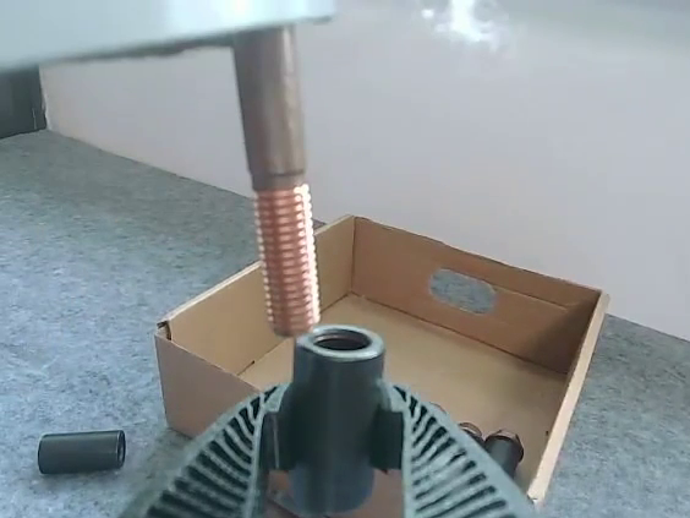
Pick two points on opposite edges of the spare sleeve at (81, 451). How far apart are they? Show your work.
Actual span ≈ 1.9 cm
Edge pixels: (80, 433), (83, 473)
Span in the image = √((83 - 80)² + (473 - 433)²) = 40 px
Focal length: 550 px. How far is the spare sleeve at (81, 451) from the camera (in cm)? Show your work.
Depth = focal length × actual span / span in the image = 550 × 1.9 / 40 = 26.1 cm
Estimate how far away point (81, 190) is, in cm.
54.3
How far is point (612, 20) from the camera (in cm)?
36.8
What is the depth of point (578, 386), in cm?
25.3
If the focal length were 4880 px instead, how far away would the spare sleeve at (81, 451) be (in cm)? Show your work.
Depth = focal length × actual span / span in the image = 4880 × 1.9 / 40 = 231.8 cm
